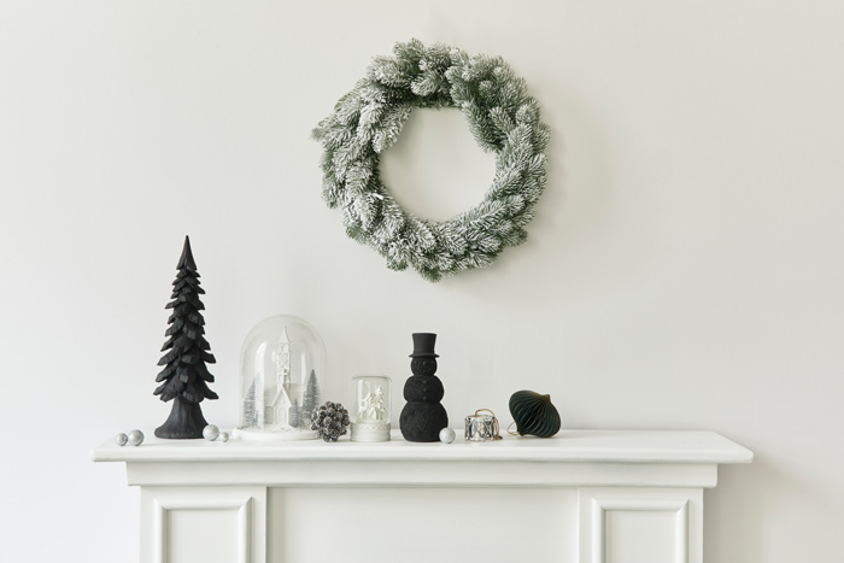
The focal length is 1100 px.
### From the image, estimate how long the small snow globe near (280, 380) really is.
0.24 metres

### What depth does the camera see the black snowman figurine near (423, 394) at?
2.04 metres

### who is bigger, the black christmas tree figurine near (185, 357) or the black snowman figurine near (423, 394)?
The black christmas tree figurine

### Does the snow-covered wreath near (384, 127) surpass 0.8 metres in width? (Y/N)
N

